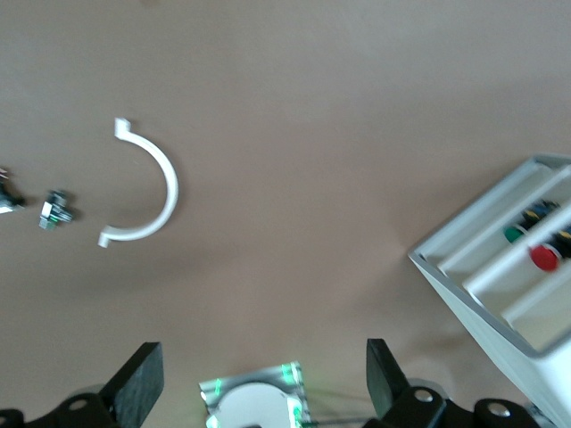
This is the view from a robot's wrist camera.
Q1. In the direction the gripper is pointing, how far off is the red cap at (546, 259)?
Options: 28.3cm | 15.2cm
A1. 28.3cm

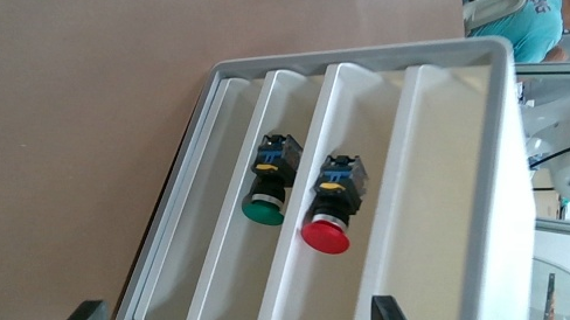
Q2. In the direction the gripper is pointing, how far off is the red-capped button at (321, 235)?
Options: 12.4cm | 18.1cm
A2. 18.1cm

